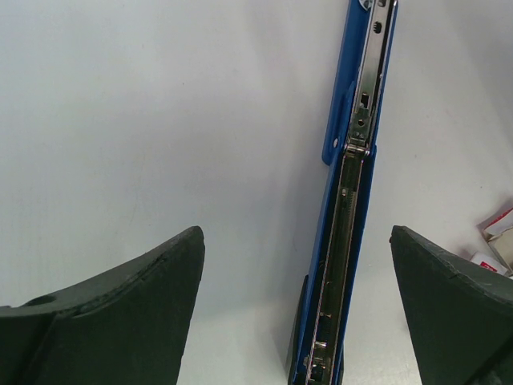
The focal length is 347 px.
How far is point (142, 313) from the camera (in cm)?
9.1
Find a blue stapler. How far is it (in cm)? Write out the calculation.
Pixel: (343, 217)
Edge pixels: (325, 189), (369, 196)
Size in the image = √((369 − 325)² + (196 − 189)²) = 45 px
Real size ≈ 2.5 cm
Distance from the camera = focal length × real size ÷ size in the image = 347 × 2.5 ÷ 45 = 19.3 cm
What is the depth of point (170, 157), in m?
0.211
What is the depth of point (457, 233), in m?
0.230
